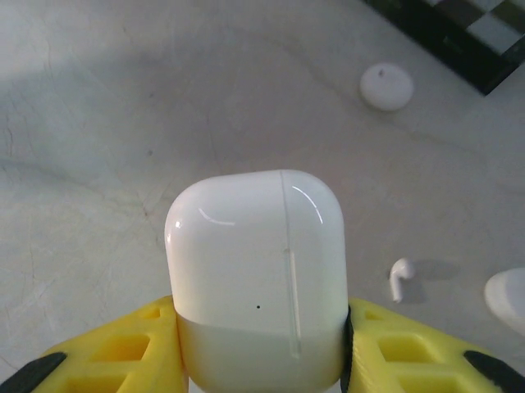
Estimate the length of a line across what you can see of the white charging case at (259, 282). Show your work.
Physical size ≈ 4.1 cm
Edges: (172, 288), (345, 278)
Apparent size = √((345 - 172)² + (288 - 278)²) = 173 px
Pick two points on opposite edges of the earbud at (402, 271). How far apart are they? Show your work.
Physical size ≈ 2.7 cm
Edges: (392, 292), (408, 260)
Apparent size = √((408 - 392)² + (292 - 260)²) = 36 px
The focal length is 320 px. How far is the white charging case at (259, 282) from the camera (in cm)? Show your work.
Depth = focal length · physical size / apparent size = 320 · 4.1 / 173 = 7.6 cm
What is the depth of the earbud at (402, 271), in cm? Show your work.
Depth = focal length · physical size / apparent size = 320 · 2.7 / 36 = 24.0 cm
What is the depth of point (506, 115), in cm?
32.2
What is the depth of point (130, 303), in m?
0.219
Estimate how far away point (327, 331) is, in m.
0.073
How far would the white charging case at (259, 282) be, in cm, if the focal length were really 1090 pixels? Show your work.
Depth = focal length · physical size / apparent size = 1090 · 4.1 / 173 = 25.8 cm
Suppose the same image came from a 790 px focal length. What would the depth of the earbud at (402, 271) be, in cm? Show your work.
Depth = focal length · physical size / apparent size = 790 · 2.7 / 36 = 59.2 cm
